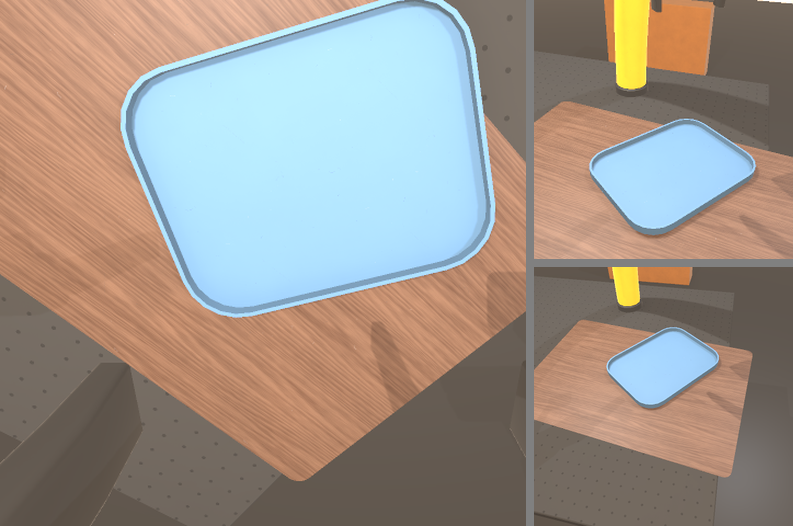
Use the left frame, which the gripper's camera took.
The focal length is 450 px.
measured depth of the tray seen at (317, 157):
0.367 meters.
finger alignment to the tray seen at (317, 157):
0.006 meters left, 0.010 meters up.
